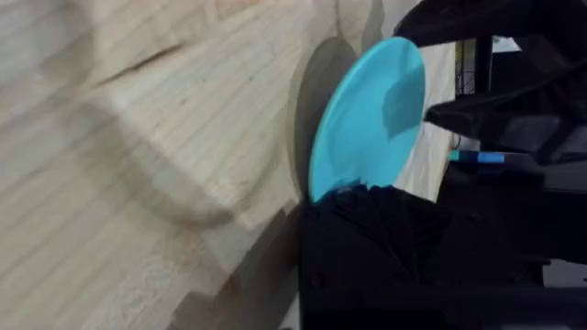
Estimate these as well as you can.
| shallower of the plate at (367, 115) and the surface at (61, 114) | The surface at (61, 114). |
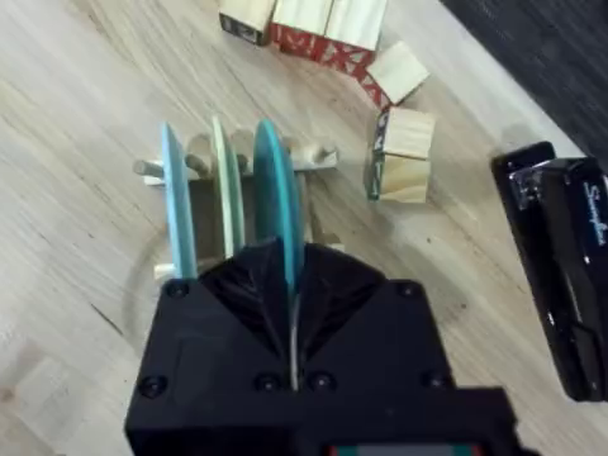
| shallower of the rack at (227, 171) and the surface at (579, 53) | The rack at (227, 171). |
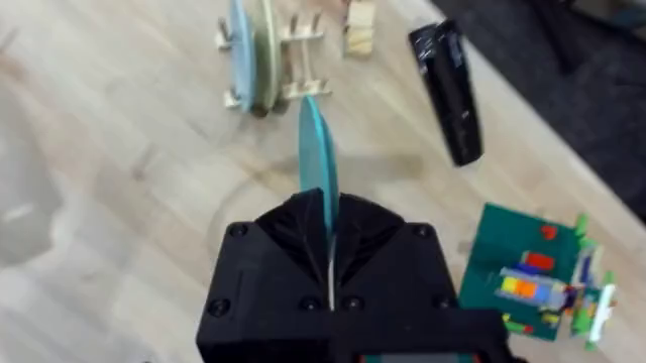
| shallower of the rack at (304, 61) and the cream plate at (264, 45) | The cream plate. |
